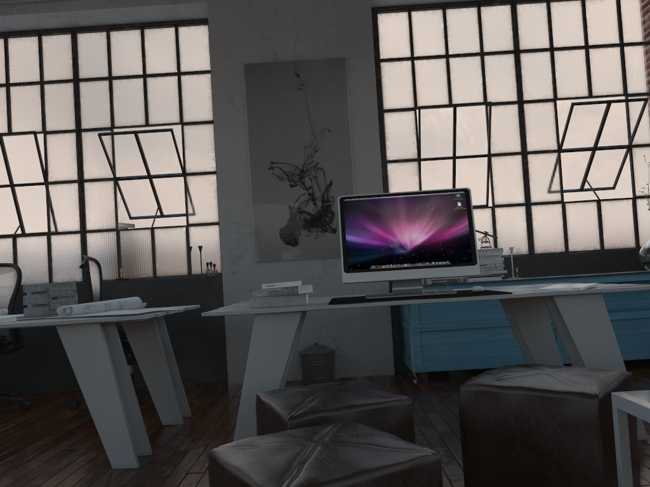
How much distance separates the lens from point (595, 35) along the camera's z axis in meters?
4.95

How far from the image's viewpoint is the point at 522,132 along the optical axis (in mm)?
4907

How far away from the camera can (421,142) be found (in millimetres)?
4885

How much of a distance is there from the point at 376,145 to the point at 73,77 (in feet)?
9.01

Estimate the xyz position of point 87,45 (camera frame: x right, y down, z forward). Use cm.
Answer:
(-212, -191, 501)

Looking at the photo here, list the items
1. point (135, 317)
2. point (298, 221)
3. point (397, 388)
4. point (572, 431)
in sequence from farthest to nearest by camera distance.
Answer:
point (298, 221) > point (397, 388) > point (135, 317) > point (572, 431)

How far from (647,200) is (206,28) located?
13.6ft

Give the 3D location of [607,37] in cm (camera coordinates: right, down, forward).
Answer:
(248, -195, 495)

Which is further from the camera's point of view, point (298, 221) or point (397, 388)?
point (298, 221)

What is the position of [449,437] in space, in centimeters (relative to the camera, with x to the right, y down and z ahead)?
(61, 87, 276)

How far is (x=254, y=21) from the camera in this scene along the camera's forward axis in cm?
467

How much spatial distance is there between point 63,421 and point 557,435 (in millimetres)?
3069

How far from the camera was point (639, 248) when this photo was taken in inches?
186

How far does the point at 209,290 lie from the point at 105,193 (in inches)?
50.9

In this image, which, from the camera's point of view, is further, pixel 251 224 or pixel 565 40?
pixel 565 40

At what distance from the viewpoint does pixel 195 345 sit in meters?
4.75

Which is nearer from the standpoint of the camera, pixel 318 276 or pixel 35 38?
pixel 318 276

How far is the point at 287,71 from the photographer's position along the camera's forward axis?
463 centimetres

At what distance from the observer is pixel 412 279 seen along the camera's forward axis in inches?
116

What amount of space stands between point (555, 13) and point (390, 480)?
4937 mm

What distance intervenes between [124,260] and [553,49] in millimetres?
4204

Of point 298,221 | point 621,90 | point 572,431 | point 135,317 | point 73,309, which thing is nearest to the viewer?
point 572,431

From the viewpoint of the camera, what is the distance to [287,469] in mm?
1256
